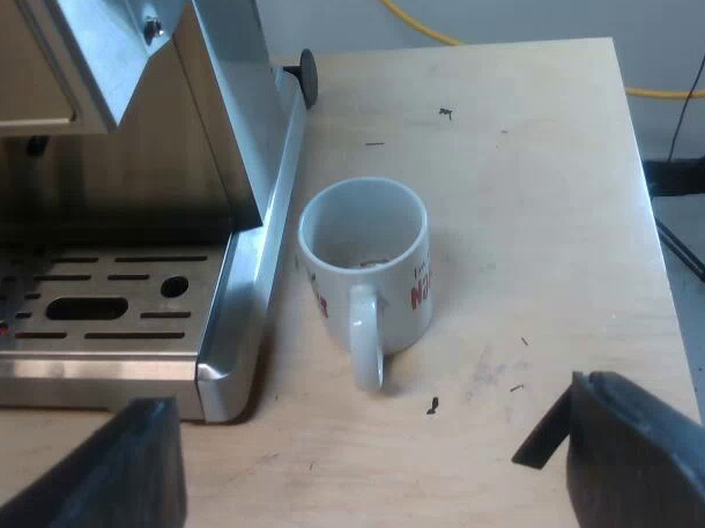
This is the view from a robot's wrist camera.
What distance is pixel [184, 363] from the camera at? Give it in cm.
43.1cm.
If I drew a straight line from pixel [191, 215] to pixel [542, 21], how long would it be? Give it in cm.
87.2cm.
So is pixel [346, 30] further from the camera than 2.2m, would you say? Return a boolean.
False
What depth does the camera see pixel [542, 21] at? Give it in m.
1.170m.
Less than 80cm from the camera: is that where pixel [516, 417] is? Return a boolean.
True
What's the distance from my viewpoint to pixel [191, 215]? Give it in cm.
50.2cm.
